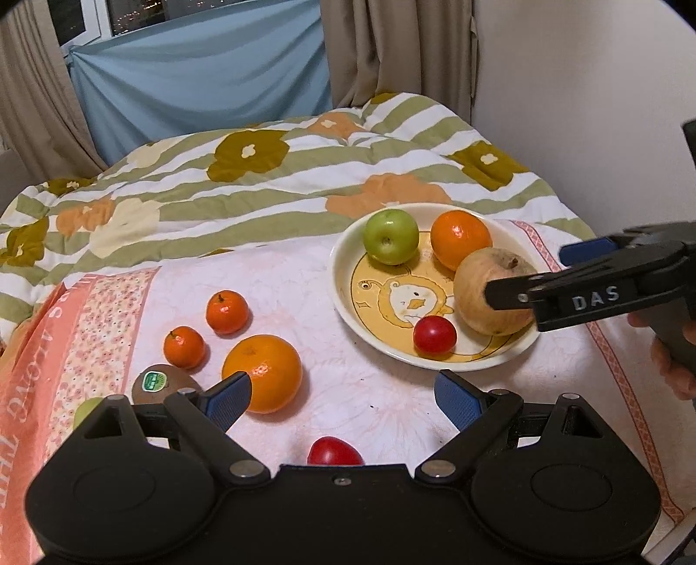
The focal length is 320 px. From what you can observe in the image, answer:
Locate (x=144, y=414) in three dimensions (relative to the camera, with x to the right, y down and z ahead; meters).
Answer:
(-0.063, 0.036, 0.085)

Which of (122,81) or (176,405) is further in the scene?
(122,81)

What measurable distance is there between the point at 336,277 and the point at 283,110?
4.410 ft

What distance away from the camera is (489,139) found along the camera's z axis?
1.180m

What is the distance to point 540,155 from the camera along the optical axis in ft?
2.961

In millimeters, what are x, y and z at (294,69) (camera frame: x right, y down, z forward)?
(-211, -1021, 1145)

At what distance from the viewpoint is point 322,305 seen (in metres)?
0.295

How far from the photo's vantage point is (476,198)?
2.272ft

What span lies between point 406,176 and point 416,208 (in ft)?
1.550

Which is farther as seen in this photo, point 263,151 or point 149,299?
point 263,151

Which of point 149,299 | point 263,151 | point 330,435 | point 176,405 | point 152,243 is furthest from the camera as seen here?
point 263,151

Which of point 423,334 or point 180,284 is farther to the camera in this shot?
point 180,284

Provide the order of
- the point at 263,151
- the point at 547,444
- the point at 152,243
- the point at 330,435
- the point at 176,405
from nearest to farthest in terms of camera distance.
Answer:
1. the point at 547,444
2. the point at 176,405
3. the point at 330,435
4. the point at 152,243
5. the point at 263,151

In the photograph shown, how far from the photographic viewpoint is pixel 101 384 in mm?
248

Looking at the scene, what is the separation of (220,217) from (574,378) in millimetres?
749

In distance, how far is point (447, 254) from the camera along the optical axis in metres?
0.282

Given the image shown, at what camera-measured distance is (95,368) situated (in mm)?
260

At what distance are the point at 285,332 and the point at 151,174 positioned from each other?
0.986m

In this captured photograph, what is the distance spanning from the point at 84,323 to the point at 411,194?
67.4cm

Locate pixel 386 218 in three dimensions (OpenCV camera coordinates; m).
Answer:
(0.040, -0.077, 0.288)

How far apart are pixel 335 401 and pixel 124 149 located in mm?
1637

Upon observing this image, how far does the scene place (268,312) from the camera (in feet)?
0.964

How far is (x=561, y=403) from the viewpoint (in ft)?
0.273
